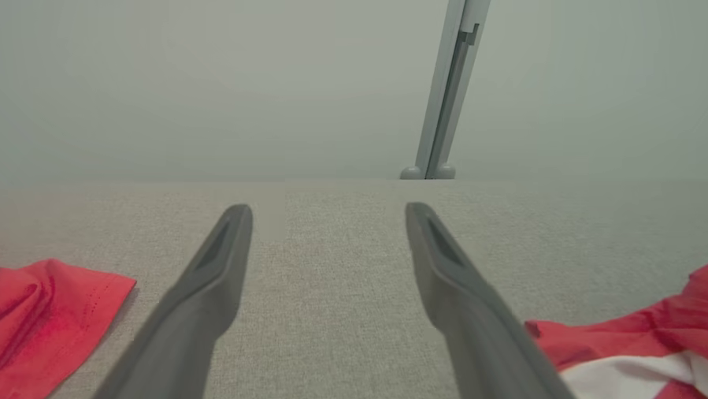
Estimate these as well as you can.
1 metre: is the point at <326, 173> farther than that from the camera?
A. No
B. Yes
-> A
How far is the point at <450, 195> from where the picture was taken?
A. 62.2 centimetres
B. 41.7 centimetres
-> B
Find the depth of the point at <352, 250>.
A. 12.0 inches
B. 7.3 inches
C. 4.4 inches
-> A
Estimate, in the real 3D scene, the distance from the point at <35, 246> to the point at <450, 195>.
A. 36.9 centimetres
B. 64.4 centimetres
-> A
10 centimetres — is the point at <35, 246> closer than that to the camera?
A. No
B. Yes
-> A
